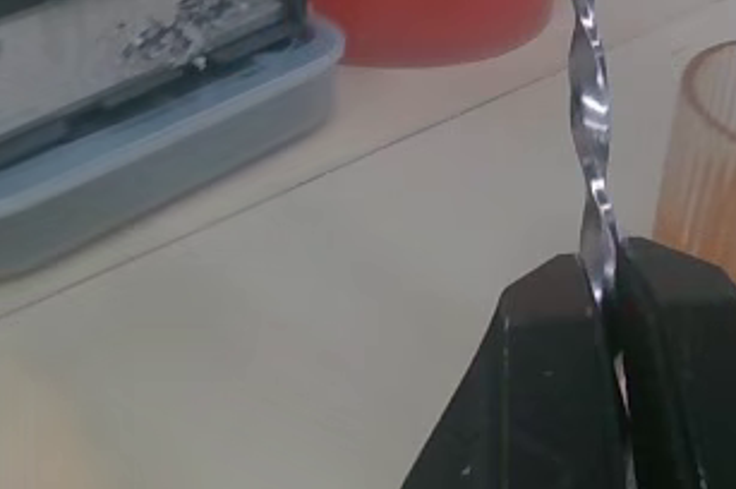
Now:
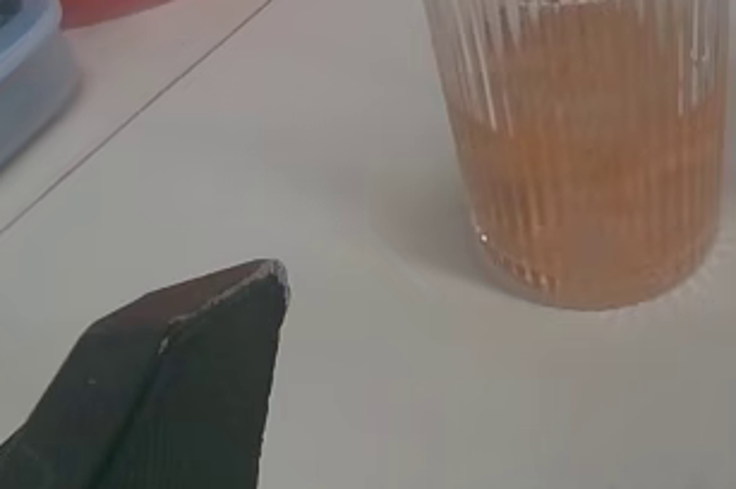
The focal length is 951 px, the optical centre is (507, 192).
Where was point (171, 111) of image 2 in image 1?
[400, 158]
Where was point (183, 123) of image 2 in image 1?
[408, 171]
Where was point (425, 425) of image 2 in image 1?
hidden
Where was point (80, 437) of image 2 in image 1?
on the gripper
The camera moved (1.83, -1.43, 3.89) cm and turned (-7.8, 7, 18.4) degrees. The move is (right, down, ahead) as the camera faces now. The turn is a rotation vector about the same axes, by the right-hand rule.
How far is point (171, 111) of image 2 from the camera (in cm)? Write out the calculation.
Match in image 1: (400, 158)
Lens distortion: small
Corrected for the turn = (400, 158) rotated by (7.8, -7, -18.4) degrees = (253, 83)
Parallax in x = 253 − 171 = 82 px
Pixels from centre = 253 − 507 = -254 px
Depth = (focal length × move right − pixels from centre × move ahead) / parallax = (951 × 1.83 − (-254) × 3.89) / 82 = (1740.33 − (-988.06)) / 82 = 2728.39 / 82 = 33.3 cm
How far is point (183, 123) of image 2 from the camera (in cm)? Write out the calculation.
Match in image 1: (408, 171)
Lens distortion: small
Corrected for the turn = (408, 171) rotated by (7.8, -7, -18.4) degrees = (266, 93)
Parallax in x = 266 − 183 = 83 px
Pixels from centre = 266 − 507 = -241 px
Depth = (focal length × move right − pixels from centre × move ahead) / parallax = (951 × 1.83 − (-241) × 3.89) / 83 = (1740.33 − (-937.49)) / 83 = 2677.82 / 83 = 32.3 cm
